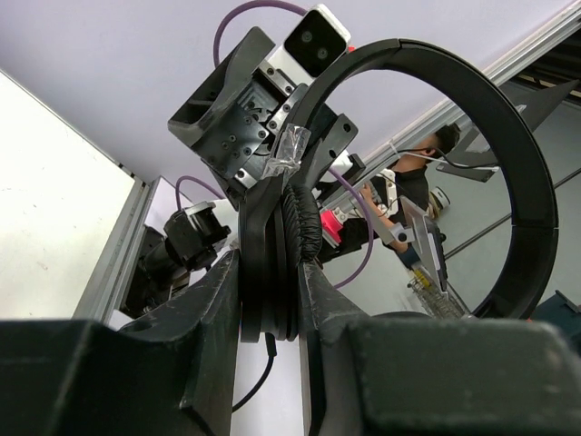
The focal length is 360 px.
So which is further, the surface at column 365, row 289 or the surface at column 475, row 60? The surface at column 365, row 289, by depth.
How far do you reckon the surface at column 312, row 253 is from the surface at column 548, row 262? I'd say 12.7 cm.
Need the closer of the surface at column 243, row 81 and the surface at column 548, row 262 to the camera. The surface at column 548, row 262 is closer.
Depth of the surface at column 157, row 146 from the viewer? I'd say 76.0 cm.
